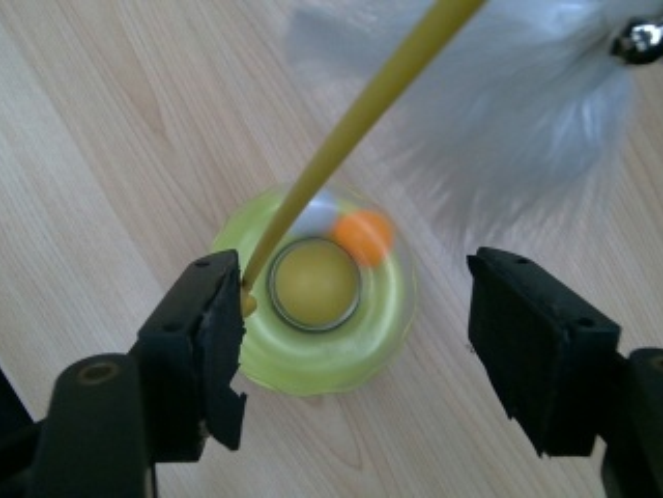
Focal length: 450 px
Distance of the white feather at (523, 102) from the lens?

25.0cm

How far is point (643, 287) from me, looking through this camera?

25.7cm

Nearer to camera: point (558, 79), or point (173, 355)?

point (173, 355)

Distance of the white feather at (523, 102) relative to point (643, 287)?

12.4cm

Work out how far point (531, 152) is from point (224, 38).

17.5cm

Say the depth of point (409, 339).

23.7cm

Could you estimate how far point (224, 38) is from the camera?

22.8cm

